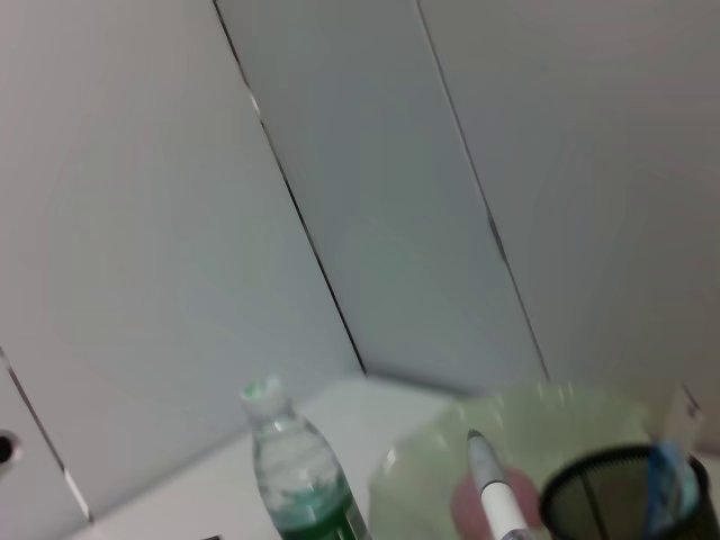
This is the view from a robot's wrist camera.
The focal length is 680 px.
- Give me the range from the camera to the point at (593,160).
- 48.4 cm, roughly.
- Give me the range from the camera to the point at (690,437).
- 32.3 cm, roughly.
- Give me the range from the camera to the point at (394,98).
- 64.7 cm, roughly.
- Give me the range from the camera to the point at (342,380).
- 97.6 cm, roughly.
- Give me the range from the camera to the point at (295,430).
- 47.5 cm, roughly.
